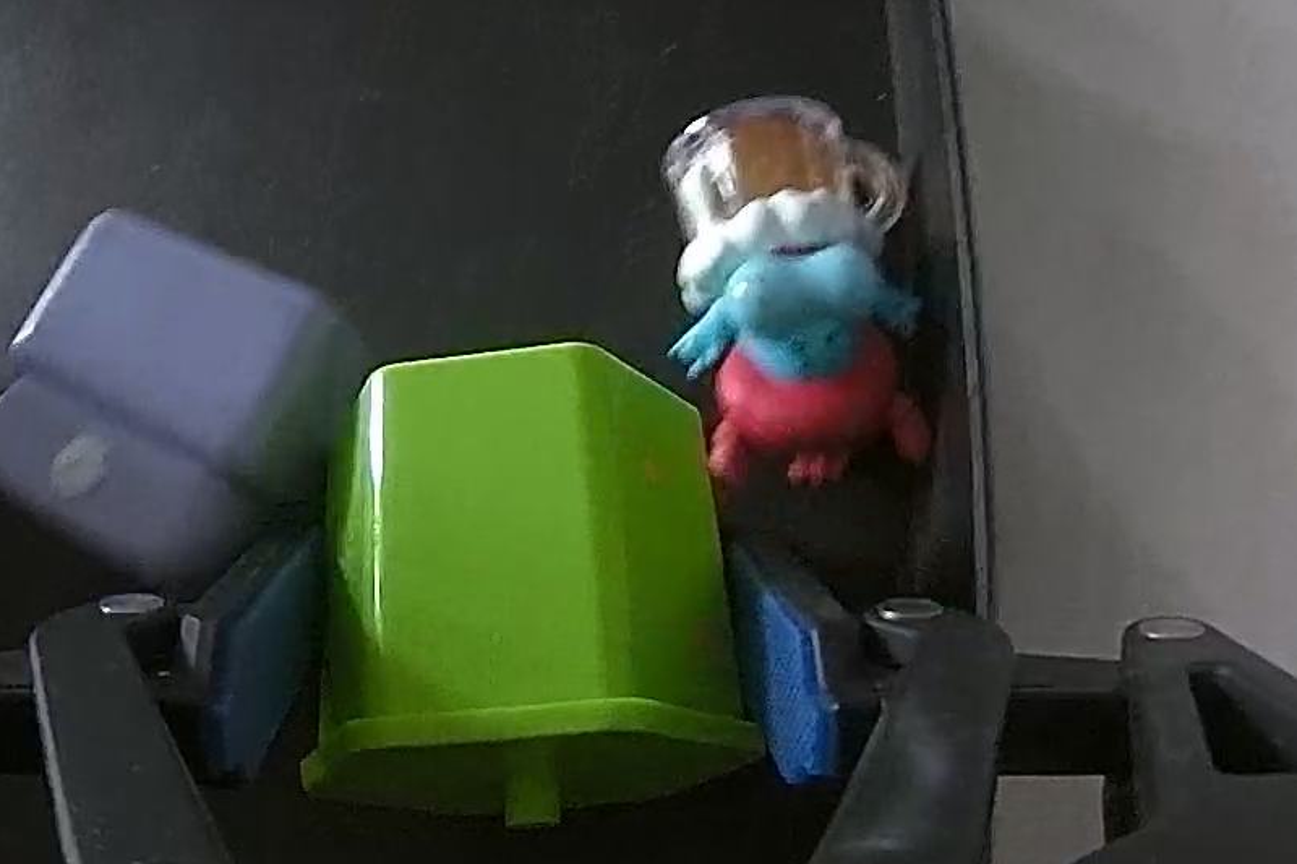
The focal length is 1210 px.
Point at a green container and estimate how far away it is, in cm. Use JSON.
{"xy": [524, 556], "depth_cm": 11.8}
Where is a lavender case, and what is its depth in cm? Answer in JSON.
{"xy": [159, 394], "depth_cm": 15.8}
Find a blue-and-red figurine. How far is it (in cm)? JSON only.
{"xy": [791, 313], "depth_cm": 17.1}
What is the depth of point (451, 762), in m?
0.112
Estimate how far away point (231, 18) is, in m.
0.249
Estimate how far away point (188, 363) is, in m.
0.160
